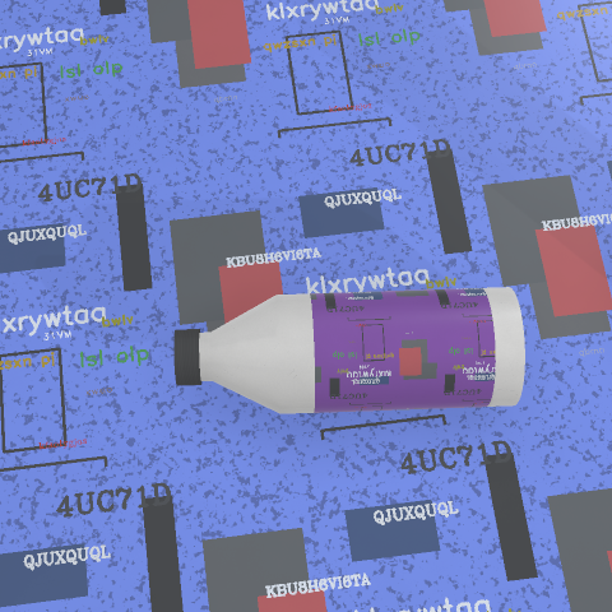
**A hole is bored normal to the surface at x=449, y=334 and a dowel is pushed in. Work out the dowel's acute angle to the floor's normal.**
4°.

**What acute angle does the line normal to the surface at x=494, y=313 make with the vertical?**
17°.

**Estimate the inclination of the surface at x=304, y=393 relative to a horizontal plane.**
58°.

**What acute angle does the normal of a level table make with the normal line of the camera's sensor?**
20°.

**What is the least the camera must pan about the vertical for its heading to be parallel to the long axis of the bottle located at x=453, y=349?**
83°.

